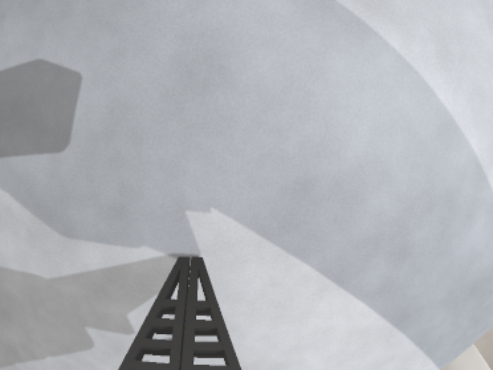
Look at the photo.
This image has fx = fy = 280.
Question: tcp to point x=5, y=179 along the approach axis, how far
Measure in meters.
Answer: 0.020

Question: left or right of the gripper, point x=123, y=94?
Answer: left

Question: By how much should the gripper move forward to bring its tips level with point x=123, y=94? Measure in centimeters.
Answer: 2.2

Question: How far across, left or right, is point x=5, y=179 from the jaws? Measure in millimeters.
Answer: 99 to the left

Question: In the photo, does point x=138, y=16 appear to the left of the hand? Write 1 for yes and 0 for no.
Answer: 1

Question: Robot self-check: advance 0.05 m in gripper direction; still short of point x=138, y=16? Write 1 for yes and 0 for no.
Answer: 0

